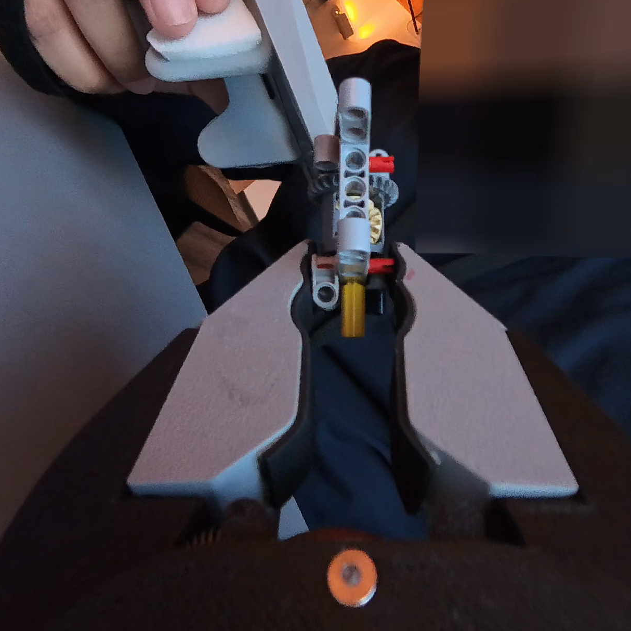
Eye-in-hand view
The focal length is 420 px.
Find the distance between the brick assembly at (354, 175) and the camera. Reply in plain English.
Answer:
It's roughly 4.2in from the lens.
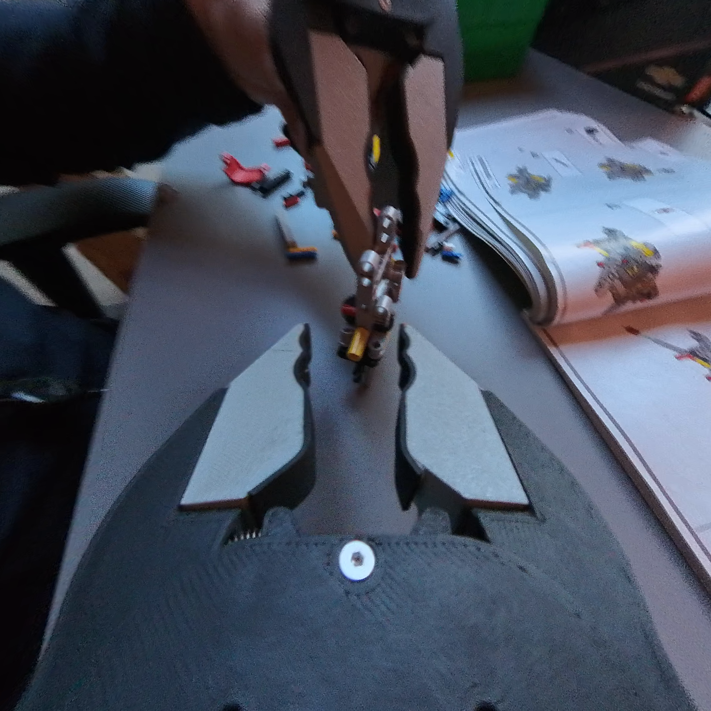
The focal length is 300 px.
Find the distance between the surface at (58, 135) and the camera. Reply in plain English.
Answer:
It's roughly 9.3in from the lens.
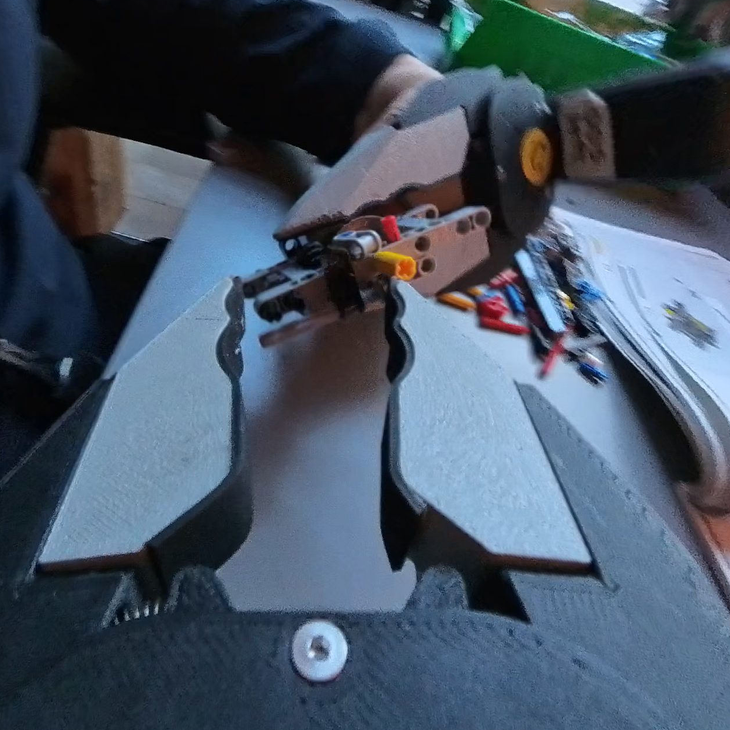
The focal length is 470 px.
Find the distance between the grey table at (180, 252) and the camera. Reply in plain English.
Answer:
It's roughly 9.6in from the lens.
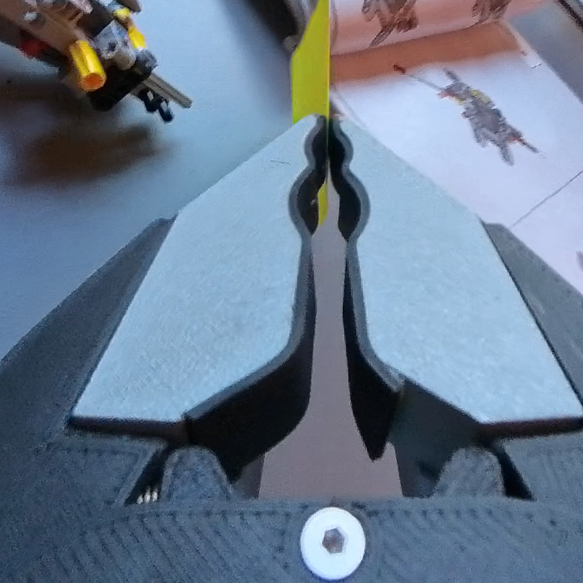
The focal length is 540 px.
Find the distance between the thin yellow sheet at (313, 58) and the camera. Reply in plain English.
Answer:
It's roughly 5.6in from the lens.
